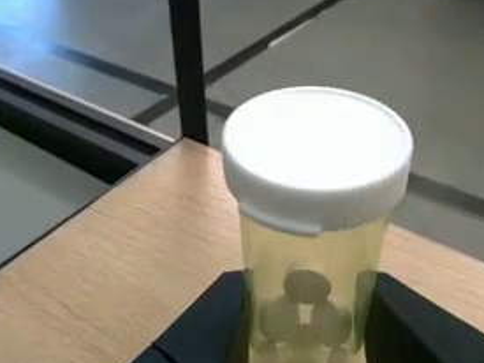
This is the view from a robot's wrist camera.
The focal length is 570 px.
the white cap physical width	2.5 centimetres.
